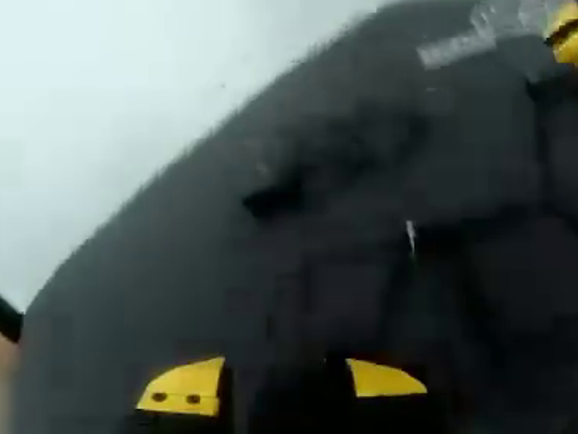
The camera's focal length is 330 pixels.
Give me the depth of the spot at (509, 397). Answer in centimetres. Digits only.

13.4

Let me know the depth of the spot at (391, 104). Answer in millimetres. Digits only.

398

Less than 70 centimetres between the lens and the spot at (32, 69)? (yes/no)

yes

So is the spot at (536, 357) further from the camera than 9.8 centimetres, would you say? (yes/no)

yes

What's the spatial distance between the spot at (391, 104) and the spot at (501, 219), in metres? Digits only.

0.237

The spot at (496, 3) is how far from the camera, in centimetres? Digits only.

47.6

